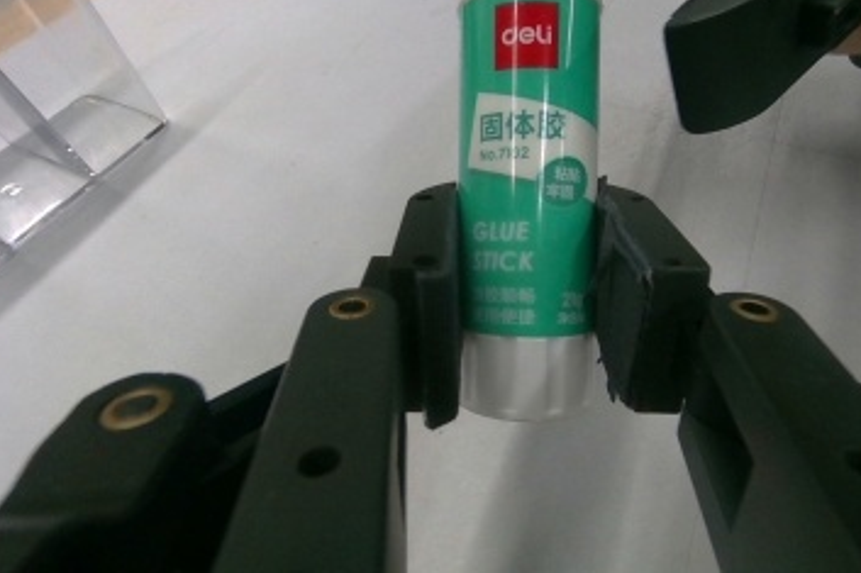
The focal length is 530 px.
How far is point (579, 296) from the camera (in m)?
0.084
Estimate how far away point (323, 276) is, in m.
0.185
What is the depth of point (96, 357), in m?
0.171
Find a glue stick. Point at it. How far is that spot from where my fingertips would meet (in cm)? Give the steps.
Where the fingertips would meet: pixel (511, 257), depth ~ 10.8 cm
Glue stick: pixel (528, 91), depth ~ 7.9 cm
Forward = object depth - fingertip depth = 7.9 - 10.8 = -2.9 cm
Right of the fingertips ~ 0.1 cm
Down from the fingertips ~ -2.4 cm
Straight-line distance = sqrt(forward**2 + right**2 + down**2) = sqrt((-2.9)**2 + 0.1**2 + (-2.4)**2) = 3.8 cm
